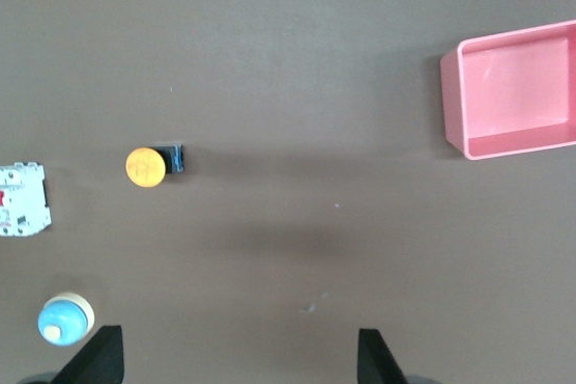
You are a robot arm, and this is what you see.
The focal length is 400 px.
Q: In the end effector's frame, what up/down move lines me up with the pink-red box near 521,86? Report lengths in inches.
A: up: 5.6 inches
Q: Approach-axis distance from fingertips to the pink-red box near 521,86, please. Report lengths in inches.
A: ~10.8 inches
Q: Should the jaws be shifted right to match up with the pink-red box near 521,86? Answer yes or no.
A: yes
